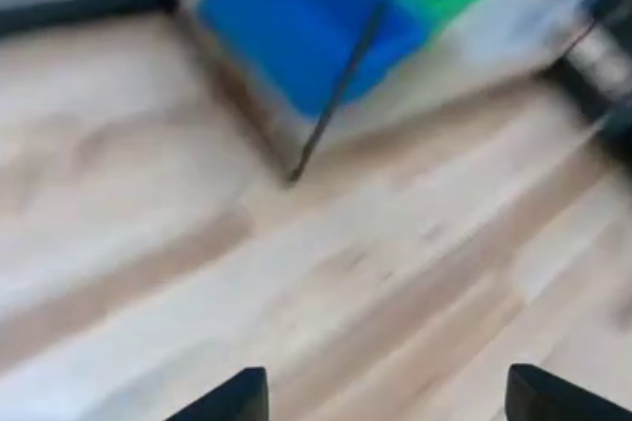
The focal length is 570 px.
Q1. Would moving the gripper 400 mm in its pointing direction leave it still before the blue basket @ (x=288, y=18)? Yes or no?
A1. no

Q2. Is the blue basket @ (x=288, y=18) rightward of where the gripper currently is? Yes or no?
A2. no

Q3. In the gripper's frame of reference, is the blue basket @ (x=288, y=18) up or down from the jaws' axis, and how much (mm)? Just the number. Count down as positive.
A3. -100

